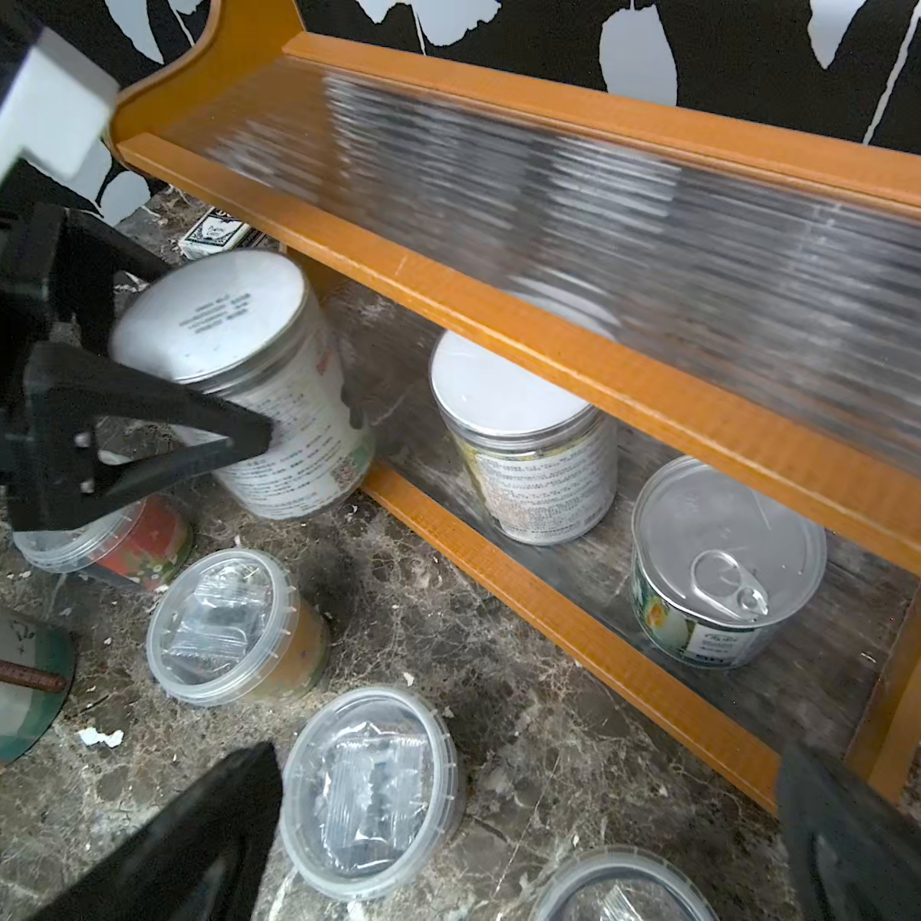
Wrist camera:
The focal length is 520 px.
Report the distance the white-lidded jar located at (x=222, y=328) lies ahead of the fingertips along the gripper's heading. 0.152 metres
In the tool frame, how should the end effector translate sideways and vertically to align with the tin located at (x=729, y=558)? 0.083 metres to the right, then 0.034 metres down
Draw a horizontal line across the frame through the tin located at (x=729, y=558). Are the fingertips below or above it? below
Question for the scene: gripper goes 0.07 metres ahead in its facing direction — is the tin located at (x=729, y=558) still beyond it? yes
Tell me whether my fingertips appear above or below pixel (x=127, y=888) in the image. above
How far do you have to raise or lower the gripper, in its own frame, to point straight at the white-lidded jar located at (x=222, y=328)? 0.042 metres up
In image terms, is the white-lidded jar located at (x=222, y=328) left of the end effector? yes
